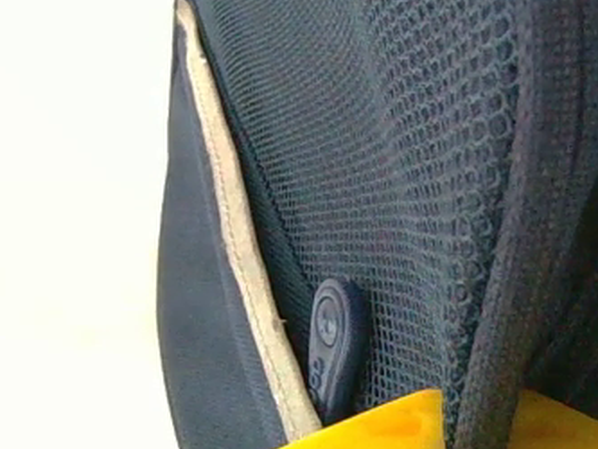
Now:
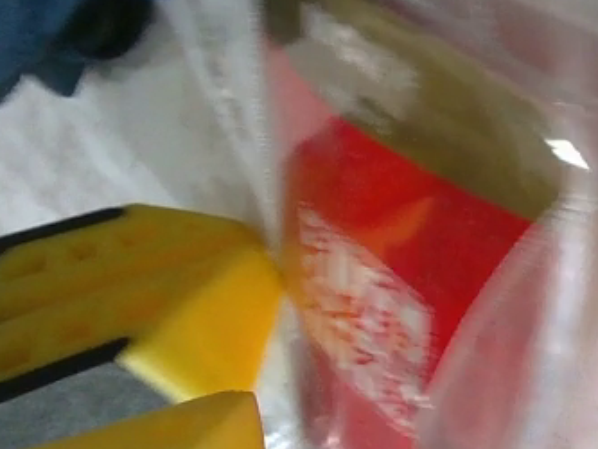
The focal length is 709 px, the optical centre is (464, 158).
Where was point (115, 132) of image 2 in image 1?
out of view
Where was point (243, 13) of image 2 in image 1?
out of view
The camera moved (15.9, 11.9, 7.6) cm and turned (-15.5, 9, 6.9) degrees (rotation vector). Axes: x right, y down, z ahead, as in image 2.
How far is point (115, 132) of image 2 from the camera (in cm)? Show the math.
In image 1: out of view, so can't triangulate
Depth by eye ~ 22.5 cm
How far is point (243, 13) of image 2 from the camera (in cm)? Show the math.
In image 1: out of view, so can't triangulate
Depth by eye ~ 13.7 cm
